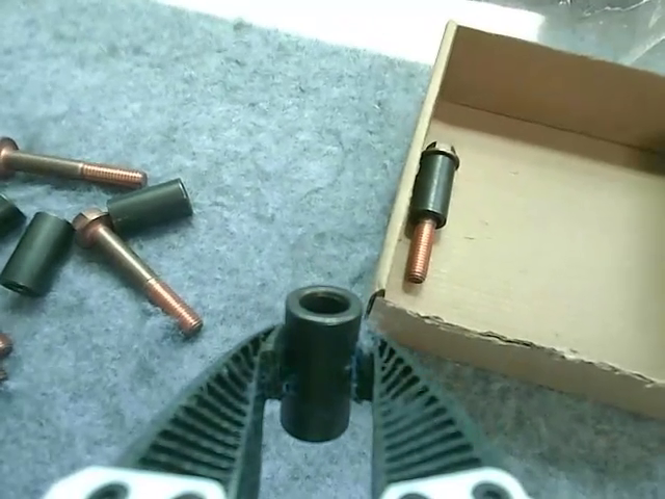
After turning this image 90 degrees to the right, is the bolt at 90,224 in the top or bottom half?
Top.

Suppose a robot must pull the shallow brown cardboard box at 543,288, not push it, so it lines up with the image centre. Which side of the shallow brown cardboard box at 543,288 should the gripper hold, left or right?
Left.

